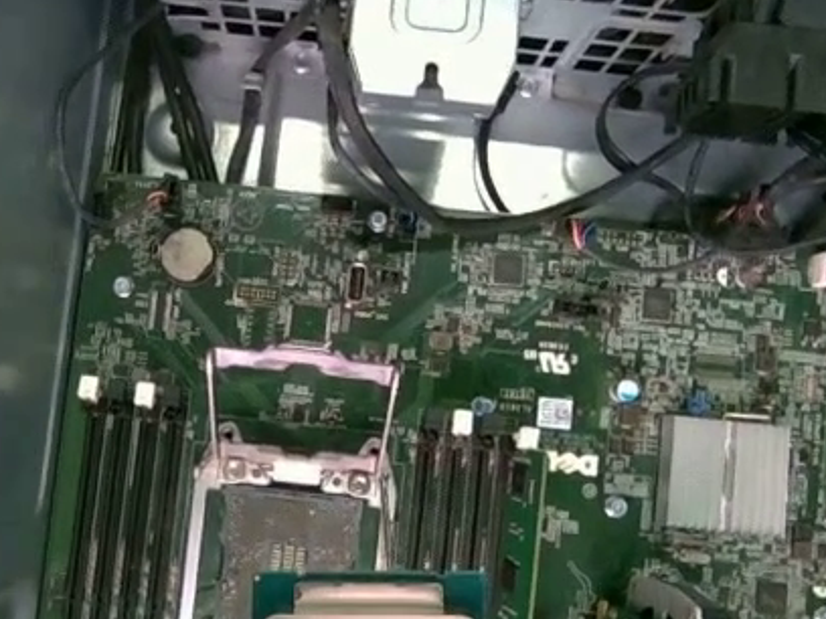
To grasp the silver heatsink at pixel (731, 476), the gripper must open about 4.7cm.
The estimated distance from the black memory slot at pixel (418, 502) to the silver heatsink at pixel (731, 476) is 11.5cm.
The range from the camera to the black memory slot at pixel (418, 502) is 29.7cm.
